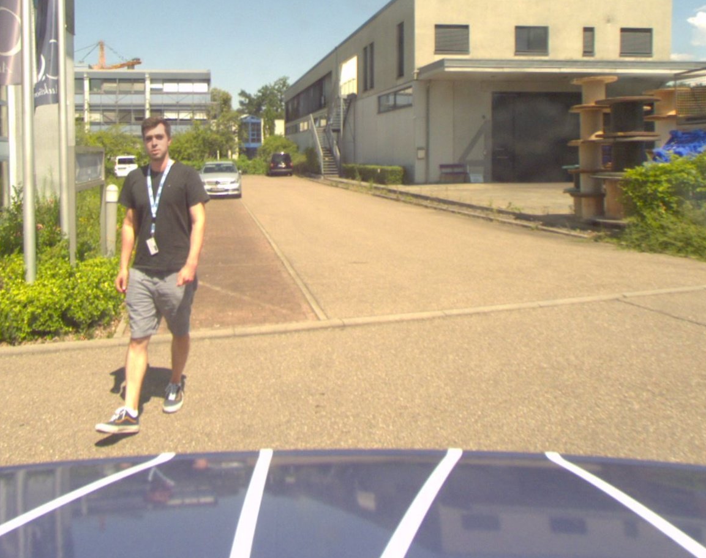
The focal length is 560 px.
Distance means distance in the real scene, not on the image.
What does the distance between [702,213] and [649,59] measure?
2191cm

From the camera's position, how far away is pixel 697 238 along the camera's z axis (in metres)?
8.70

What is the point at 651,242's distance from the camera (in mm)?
9072

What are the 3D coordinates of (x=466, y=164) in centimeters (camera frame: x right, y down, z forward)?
(507, -532, 2615)

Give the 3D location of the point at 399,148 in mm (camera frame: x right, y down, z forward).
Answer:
(2186, -6396, 27341)

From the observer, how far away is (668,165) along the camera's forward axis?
30.6ft

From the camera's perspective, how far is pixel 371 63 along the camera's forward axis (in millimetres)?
31275

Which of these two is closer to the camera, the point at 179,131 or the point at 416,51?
the point at 416,51

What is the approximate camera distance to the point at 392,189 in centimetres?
2378

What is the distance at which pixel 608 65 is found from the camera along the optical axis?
921 inches

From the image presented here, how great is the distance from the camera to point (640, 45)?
26883 mm

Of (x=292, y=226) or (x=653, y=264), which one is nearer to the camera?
(x=653, y=264)

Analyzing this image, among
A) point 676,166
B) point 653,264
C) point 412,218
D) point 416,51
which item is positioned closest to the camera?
point 653,264

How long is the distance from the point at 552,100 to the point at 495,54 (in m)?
3.61

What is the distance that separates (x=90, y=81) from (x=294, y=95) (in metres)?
22.2

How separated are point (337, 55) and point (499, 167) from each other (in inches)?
718

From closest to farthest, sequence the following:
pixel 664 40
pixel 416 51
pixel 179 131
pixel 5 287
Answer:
pixel 5 287 < pixel 416 51 < pixel 664 40 < pixel 179 131

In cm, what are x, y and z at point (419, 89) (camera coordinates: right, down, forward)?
(293, -854, 2479)

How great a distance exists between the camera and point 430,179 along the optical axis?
2582 centimetres

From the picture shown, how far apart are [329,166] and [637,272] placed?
2822cm

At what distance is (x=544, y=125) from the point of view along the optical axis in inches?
1065

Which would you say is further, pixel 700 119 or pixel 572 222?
pixel 572 222

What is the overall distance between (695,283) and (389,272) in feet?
12.0
